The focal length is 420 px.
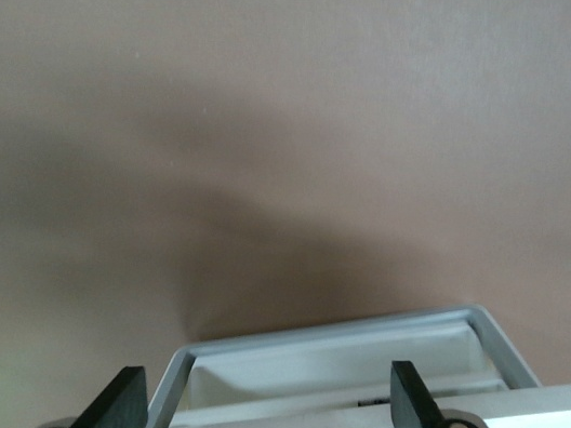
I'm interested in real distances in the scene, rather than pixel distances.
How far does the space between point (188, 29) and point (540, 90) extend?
263mm

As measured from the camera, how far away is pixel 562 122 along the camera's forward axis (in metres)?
0.308

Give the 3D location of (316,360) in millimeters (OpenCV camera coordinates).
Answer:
(27, 130, 370)

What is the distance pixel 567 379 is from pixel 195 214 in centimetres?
37.8

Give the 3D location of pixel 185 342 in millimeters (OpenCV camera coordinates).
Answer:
(-96, 124, 406)

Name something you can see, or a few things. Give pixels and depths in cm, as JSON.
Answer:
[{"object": "grey-framed drawer", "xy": [326, 369], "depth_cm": 36.7}]

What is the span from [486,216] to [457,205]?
0.026 m

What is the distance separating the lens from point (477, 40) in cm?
29.5

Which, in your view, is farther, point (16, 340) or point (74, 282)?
point (16, 340)

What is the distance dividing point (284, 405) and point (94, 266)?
211mm

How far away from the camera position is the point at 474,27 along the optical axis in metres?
0.292

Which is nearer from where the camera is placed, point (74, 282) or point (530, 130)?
point (530, 130)

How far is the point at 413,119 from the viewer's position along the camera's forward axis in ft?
1.040

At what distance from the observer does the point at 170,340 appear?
407mm

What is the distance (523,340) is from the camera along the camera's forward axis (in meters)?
0.375

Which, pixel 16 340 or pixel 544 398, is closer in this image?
pixel 544 398

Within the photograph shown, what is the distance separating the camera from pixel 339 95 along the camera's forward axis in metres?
0.316

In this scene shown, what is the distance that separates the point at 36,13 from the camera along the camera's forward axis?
0.313 meters
